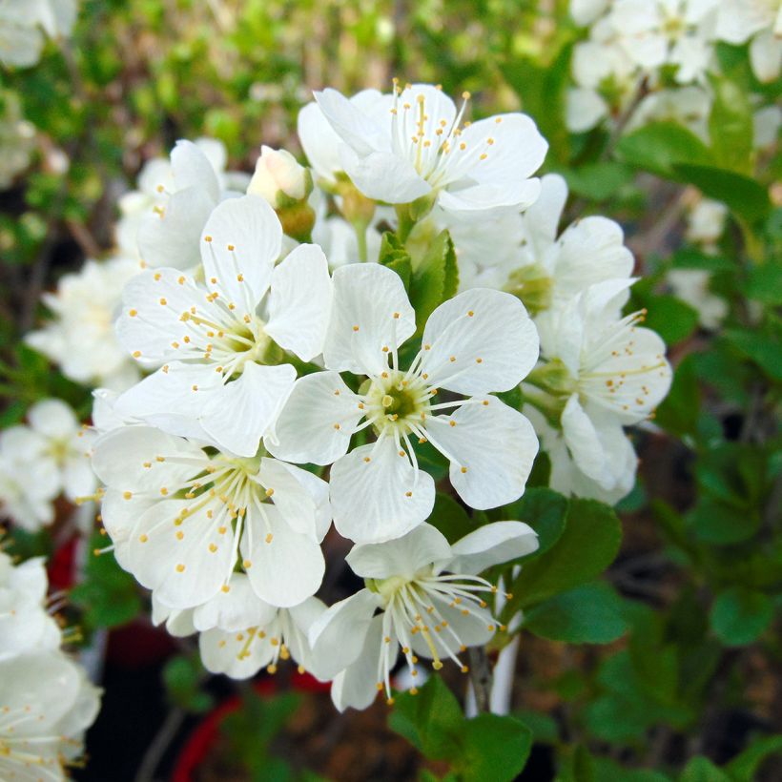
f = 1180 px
Prompt: 4 inches wide hole, the white blossom cluster at x=360, y=384 pass or not
Response: yes

Prompt: is the white flower at x=407, y=407 thinner than 2 inches across
Response: yes

